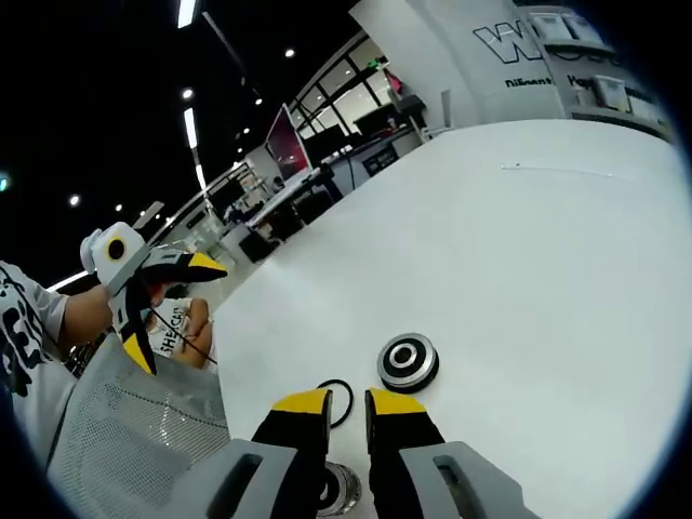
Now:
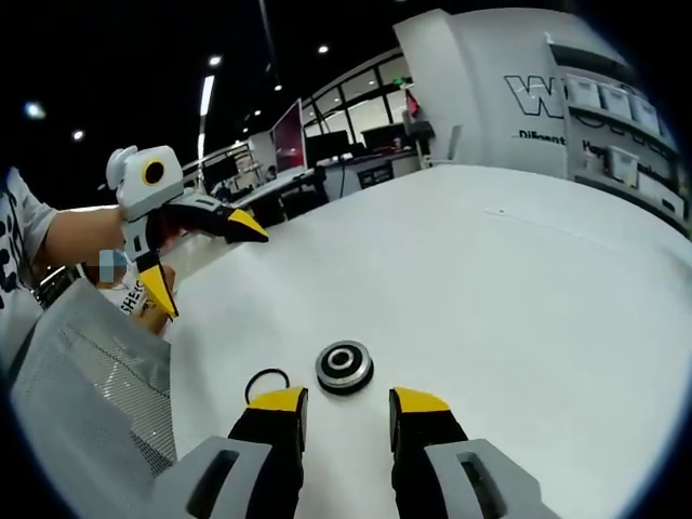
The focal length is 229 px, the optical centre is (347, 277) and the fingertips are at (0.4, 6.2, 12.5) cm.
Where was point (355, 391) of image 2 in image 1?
[424, 386]
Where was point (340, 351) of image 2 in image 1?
[400, 348]
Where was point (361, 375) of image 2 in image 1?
[428, 369]
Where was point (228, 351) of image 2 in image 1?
[280, 371]
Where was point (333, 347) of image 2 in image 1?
[392, 344]
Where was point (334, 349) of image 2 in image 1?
[394, 346]
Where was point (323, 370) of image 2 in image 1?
[387, 371]
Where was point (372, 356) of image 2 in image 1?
[434, 346]
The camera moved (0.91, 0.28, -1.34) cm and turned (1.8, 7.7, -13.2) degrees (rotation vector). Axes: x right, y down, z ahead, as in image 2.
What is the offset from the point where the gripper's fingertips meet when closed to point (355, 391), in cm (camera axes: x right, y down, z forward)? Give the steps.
In image 1: (424, 386)
Lens distortion: too large to triangulate
Estimated depth ~ 15.1 cm
Right of the camera ~ 0.5 cm
Down from the camera ~ 8.2 cm
Offset = (right, down, depth) - fingertips = (0.5, 8.2, 15.1) - (0.4, 6.2, 12.5) = (0.1, 2.0, 2.6) cm
Between the fingers? no
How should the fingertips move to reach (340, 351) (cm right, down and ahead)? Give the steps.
In image 1: (400, 348)
Lens distortion: too large to triangulate
Estimated depth ~ 16.8 cm
Right of the camera ~ -0.6 cm
Down from the camera ~ 5.7 cm
Offset = (right, down, depth) - fingertips = (-0.6, 5.7, 16.8) - (0.4, 6.2, 12.5) = (-1.0, -0.5, 4.3) cm
Between the fingers? no
